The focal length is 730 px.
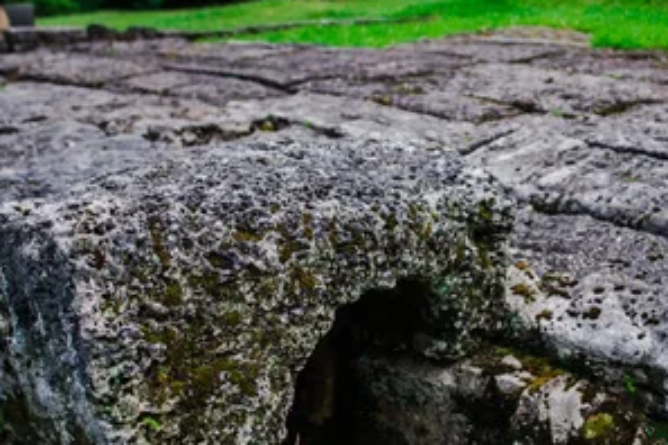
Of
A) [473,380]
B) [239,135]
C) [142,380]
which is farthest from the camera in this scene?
[239,135]

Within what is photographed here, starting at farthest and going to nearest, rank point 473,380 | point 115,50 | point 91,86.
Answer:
point 115,50
point 91,86
point 473,380

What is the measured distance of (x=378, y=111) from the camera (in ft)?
15.1

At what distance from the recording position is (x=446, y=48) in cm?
767

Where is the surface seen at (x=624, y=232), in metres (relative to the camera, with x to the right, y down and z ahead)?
(1.10, 0.04, 2.65)

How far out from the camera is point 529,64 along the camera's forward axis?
634 cm

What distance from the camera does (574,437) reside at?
6.01 feet

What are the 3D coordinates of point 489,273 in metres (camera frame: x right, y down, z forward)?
(0.46, 0.15, 2.12)

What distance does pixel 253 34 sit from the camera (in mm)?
11689

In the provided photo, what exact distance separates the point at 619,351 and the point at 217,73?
5296 millimetres

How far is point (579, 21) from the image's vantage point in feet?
30.9

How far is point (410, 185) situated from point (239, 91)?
388 centimetres

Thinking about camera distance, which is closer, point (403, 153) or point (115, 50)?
point (403, 153)

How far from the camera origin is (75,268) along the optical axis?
5.38ft

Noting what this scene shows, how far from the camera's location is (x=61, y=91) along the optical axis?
233 inches

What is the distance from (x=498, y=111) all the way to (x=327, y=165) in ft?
8.77

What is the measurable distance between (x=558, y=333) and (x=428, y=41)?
6924 mm

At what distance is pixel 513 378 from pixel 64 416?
3.70 feet

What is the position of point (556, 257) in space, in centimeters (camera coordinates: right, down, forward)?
(81, 13, 257)

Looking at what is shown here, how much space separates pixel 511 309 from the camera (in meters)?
2.25

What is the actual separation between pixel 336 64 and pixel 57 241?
5429 millimetres

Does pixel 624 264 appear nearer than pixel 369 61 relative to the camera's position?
Yes

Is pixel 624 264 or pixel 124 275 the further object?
pixel 624 264
